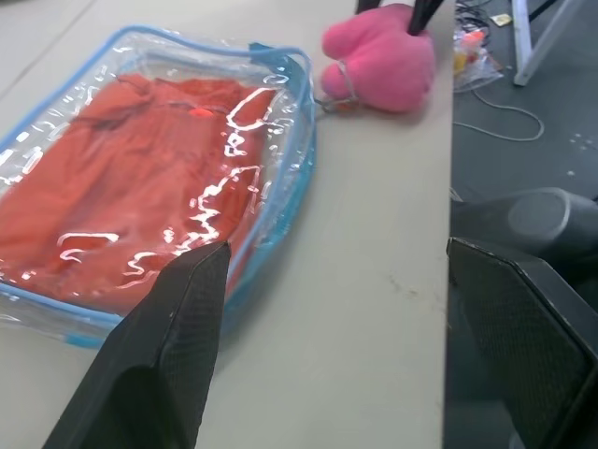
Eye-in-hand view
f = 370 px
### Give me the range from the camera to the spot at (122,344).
Roughly 6.0 centimeters

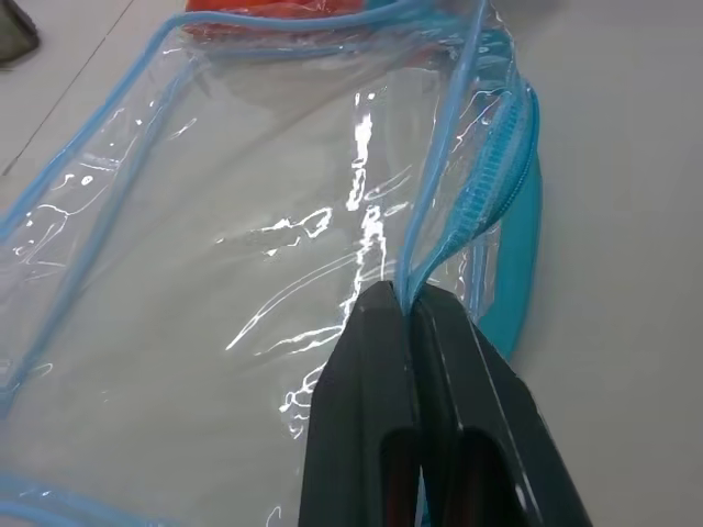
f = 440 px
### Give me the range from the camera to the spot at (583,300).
Roughly 14.1 centimeters

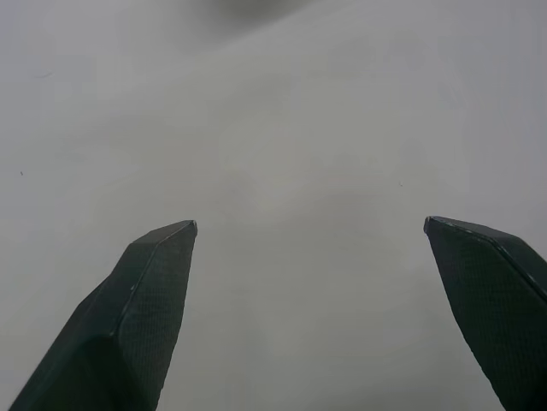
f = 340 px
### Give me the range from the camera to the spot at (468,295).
Roughly 7.9 centimeters

